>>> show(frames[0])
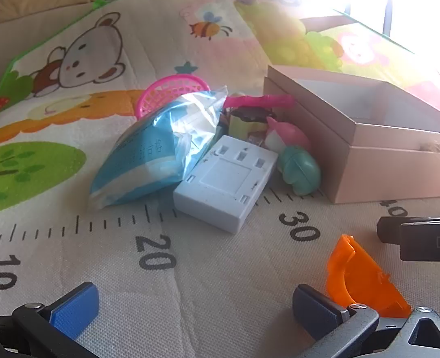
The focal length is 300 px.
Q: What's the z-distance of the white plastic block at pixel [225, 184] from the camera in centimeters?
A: Approx. 20.3 centimeters.
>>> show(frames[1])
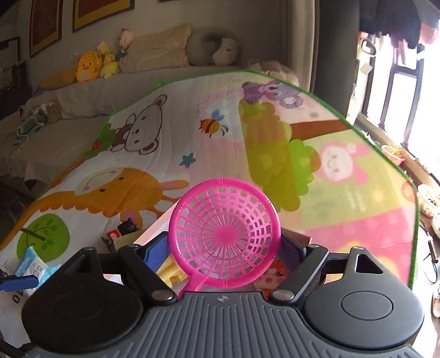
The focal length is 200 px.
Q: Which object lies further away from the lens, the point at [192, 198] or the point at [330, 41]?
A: The point at [330, 41].
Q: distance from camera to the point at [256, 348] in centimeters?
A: Approx. 3.7 centimeters.
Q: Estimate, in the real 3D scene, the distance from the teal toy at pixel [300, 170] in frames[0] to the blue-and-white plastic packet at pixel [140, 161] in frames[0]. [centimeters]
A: Approx. 11.3 centimeters.
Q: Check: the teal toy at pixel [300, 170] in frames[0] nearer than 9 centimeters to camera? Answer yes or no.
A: No.
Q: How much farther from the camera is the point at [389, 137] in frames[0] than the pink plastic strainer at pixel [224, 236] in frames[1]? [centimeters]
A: 7.7 centimeters.
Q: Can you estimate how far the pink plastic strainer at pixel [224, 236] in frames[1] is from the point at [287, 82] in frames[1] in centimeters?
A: Approx. 48.9 centimeters.
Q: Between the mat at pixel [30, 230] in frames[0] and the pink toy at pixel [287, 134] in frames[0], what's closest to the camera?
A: The mat.
